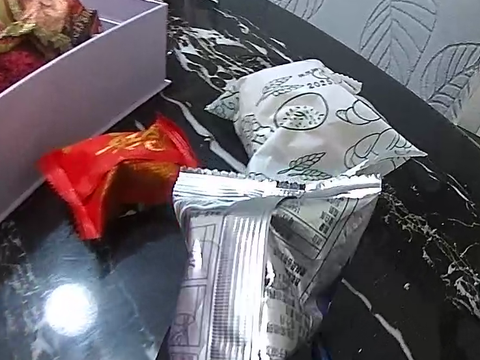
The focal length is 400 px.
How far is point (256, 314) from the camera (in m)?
0.09
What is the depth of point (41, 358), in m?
0.13
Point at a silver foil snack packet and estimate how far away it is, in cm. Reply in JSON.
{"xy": [262, 316], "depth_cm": 8.8}
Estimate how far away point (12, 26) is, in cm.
15.3
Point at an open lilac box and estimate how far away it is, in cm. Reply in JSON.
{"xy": [2, 160], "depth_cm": 15.1}
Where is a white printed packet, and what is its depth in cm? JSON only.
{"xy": [314, 127], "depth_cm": 17.0}
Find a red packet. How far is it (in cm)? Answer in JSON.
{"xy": [119, 173], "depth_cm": 15.6}
